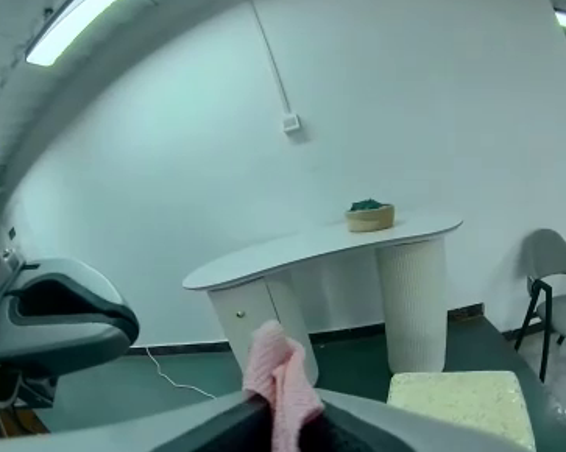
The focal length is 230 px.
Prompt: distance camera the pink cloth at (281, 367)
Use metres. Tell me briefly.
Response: 0.096m from the camera.

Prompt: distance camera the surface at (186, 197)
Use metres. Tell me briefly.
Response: 1.451m from the camera.

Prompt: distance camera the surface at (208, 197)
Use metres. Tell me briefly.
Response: 1.420m from the camera.

